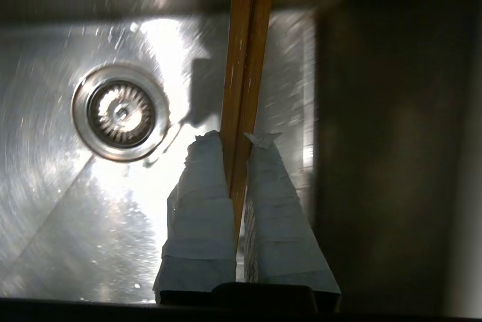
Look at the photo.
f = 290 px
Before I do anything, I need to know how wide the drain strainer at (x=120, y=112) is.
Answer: 11.6 centimeters
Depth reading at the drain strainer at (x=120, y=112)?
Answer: 35.3 centimeters
